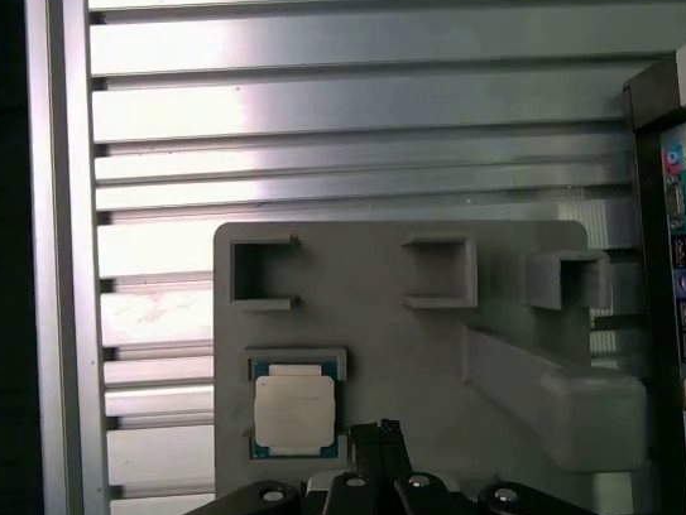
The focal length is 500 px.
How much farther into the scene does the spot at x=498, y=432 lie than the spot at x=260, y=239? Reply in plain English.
Roughly 1.5in farther from the camera.
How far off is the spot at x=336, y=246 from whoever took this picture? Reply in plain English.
It's about 11.4in away.
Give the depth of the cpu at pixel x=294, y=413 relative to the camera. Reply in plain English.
Roughly 10.7in.
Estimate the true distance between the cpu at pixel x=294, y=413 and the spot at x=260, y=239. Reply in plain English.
~3.8in
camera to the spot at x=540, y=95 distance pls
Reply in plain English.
About 11.8in.
